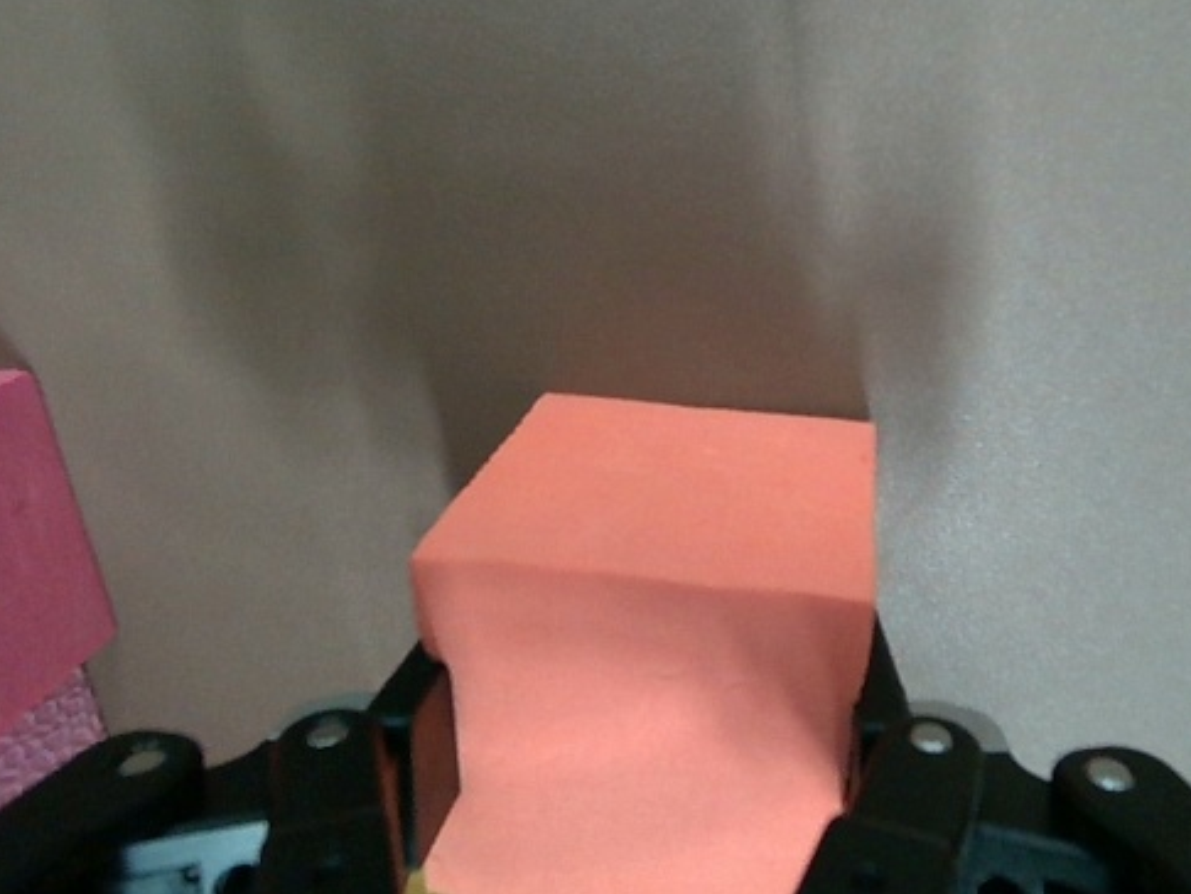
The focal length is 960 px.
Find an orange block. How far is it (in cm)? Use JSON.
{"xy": [644, 590], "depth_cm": 11.7}
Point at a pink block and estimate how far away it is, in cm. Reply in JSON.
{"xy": [15, 593], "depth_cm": 17.7}
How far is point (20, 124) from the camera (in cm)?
16.9
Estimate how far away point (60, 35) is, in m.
0.164
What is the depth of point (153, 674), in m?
0.202
